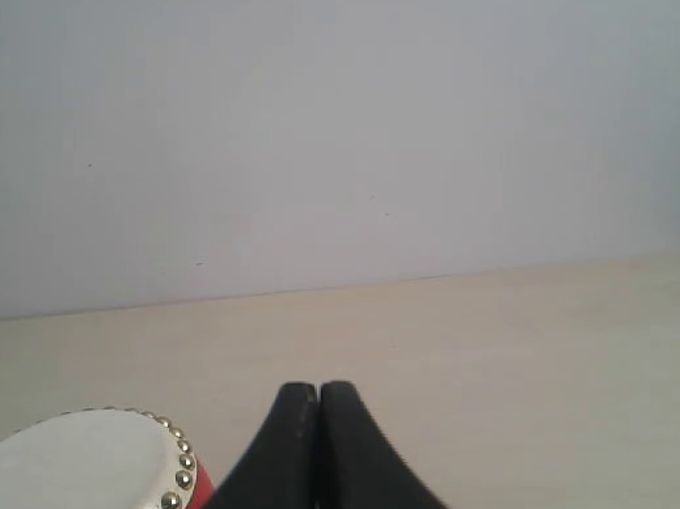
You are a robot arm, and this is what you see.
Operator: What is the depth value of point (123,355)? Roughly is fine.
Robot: About 0.56 meters
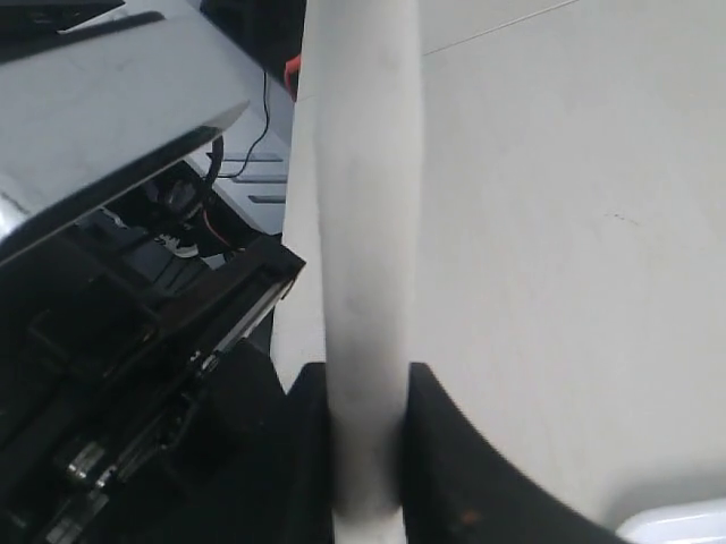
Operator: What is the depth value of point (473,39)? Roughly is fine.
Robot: About 0.55 meters
